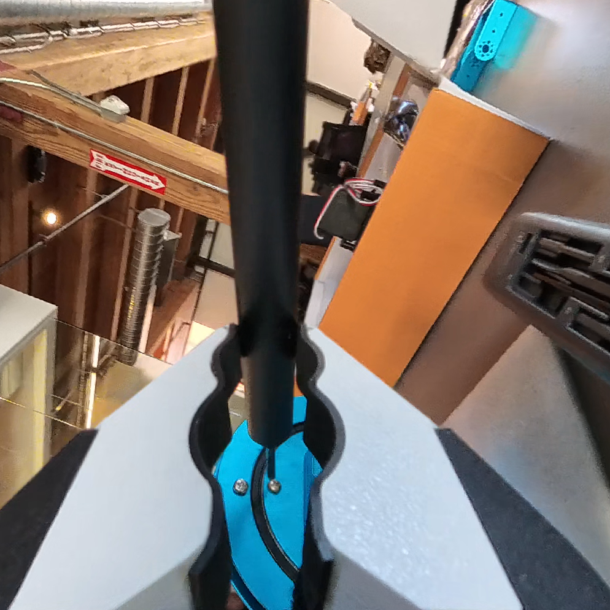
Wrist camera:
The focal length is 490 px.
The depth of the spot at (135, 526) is 7.0 centimetres.
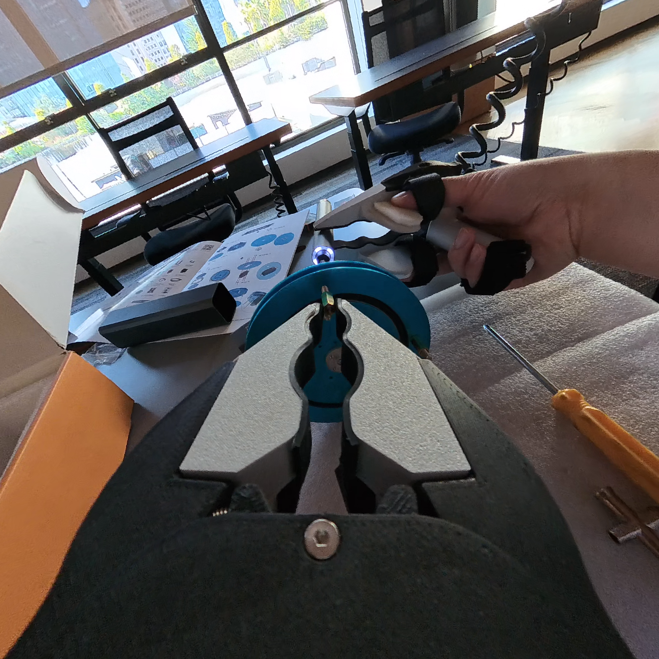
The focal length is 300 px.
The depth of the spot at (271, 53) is 268.4 centimetres.
